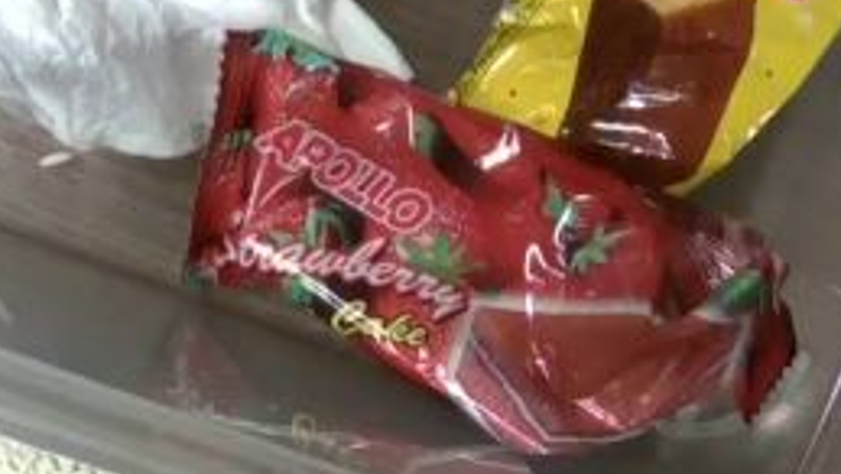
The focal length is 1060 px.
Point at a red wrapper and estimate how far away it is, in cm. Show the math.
Position in the image: (547, 290)
Edge pixels: (211, 149), (762, 396)
Apparent size = √((762 - 211)² + (396 - 149)²) = 604 px
Actual size ≈ 10.6 cm
Distance = focal length · actual size / apparent size = 1060 · 10.6 / 604 = 18.6 cm
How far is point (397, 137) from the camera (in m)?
0.186
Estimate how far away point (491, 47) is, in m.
0.192
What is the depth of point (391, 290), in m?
0.186
